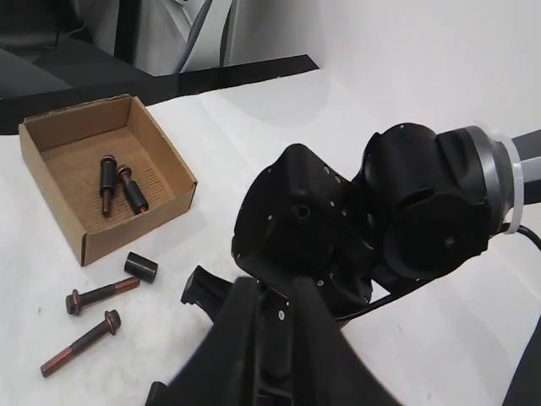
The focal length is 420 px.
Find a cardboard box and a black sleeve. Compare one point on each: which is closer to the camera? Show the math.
Cardboard box: at (173, 173), depth ≈ 49.5 cm
Black sleeve: at (141, 268), depth ≈ 40.3 cm
Depths: 40.3 < 49.5
Closer: black sleeve
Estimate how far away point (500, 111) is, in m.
0.61
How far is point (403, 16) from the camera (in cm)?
68.7
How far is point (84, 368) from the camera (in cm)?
34.2
